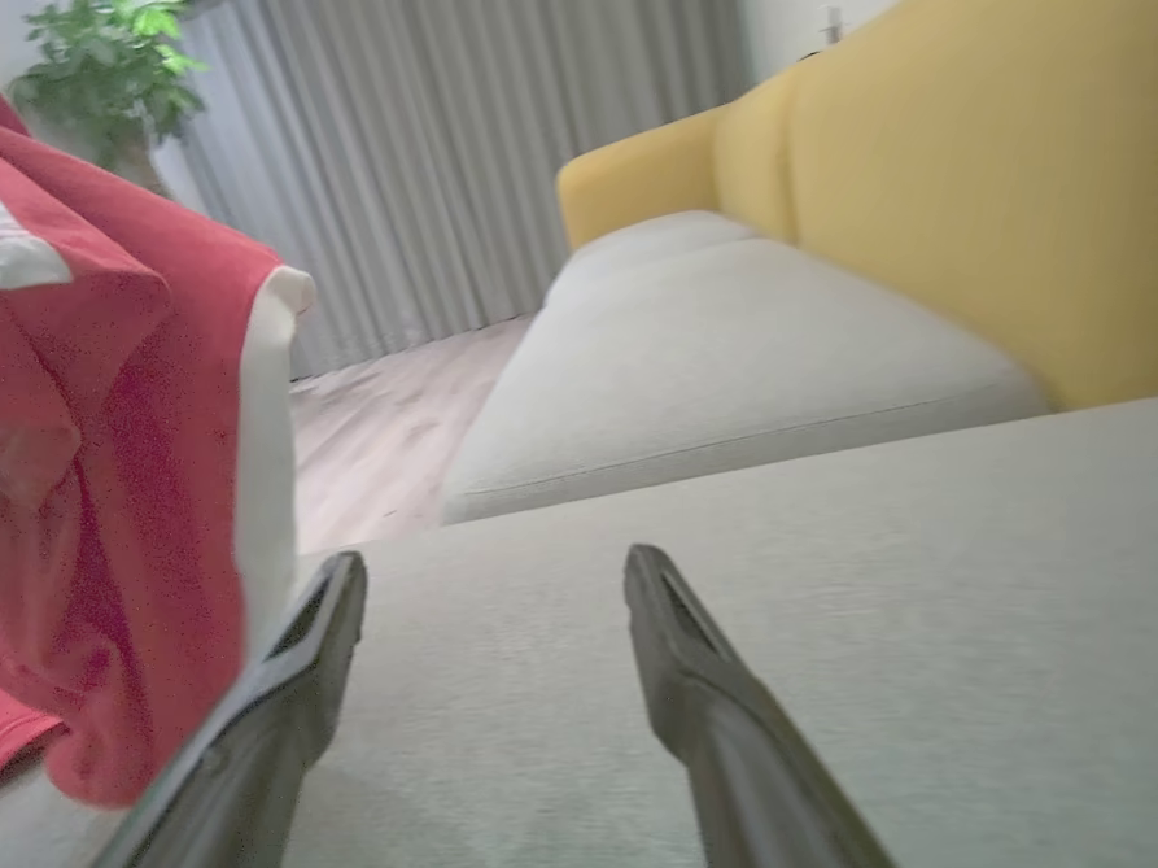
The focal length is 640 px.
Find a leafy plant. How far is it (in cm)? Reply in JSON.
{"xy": [104, 60], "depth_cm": 271.1}
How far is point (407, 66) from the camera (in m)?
3.248
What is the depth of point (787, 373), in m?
0.597
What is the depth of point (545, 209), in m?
3.454
